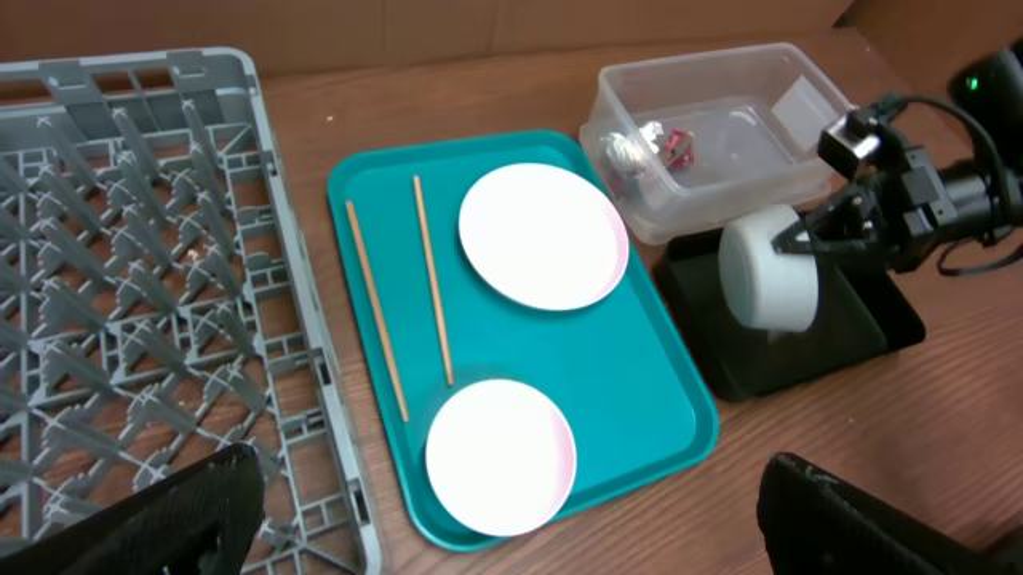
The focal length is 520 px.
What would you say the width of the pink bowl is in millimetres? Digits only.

122

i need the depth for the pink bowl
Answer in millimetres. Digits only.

450

